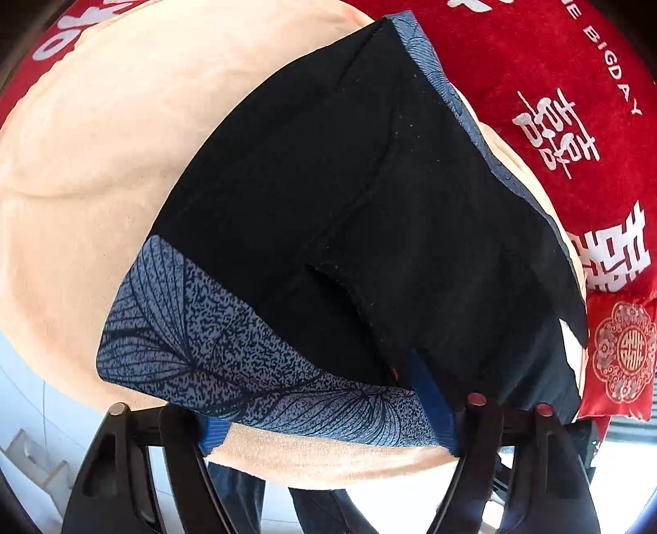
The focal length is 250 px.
- Camera distance of the spot at pixel <134, 241>?
- 9.5 cm
- How far do you reckon the spot at pixel <134, 241> is from the spot at pixel <384, 470>?
- 23.9 cm
- camera to the spot at pixel <492, 120> distance pls
- 28.6 cm
